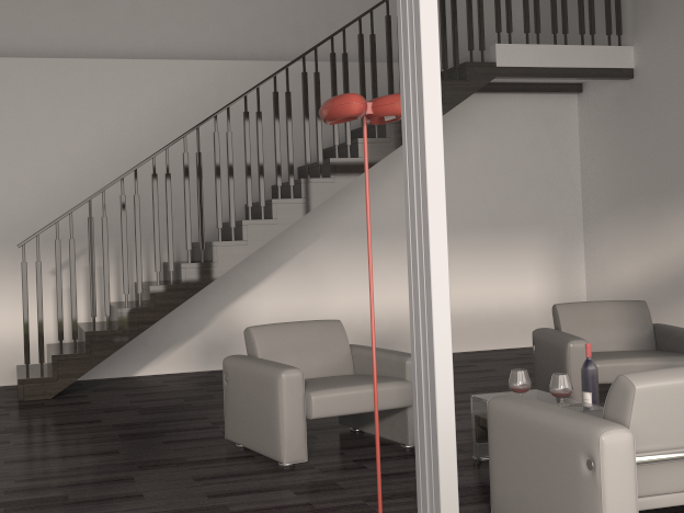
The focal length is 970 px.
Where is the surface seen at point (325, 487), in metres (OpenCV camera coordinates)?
(-0.09, 1.14, 4.86)

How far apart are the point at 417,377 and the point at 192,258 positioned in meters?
6.60

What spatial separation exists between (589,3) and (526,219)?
230 cm

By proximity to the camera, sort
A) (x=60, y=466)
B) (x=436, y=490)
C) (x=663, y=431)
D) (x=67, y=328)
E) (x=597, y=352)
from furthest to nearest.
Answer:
(x=67, y=328) → (x=597, y=352) → (x=60, y=466) → (x=663, y=431) → (x=436, y=490)

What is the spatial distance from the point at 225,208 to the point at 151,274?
0.95 metres

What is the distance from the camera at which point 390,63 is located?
8861 mm

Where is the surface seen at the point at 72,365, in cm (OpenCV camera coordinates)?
(-222, 90, 793)

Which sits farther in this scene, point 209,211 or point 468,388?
point 209,211

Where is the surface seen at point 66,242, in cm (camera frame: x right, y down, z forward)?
(-256, -13, 886)

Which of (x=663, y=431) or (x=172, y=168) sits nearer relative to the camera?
(x=663, y=431)

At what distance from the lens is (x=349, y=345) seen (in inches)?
242

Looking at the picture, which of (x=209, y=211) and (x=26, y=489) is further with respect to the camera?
(x=209, y=211)

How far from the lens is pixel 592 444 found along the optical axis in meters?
3.47

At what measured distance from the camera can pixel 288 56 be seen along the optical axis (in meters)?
10.6

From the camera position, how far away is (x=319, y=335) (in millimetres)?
6052

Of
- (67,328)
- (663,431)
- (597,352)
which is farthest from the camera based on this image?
(67,328)

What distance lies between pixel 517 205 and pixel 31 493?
676cm

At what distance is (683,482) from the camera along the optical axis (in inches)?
146

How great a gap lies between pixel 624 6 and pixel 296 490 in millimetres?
6873

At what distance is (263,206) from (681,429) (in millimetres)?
5335

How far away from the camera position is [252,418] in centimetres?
552

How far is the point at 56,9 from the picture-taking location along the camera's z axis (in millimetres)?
9767

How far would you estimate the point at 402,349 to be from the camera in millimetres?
9984
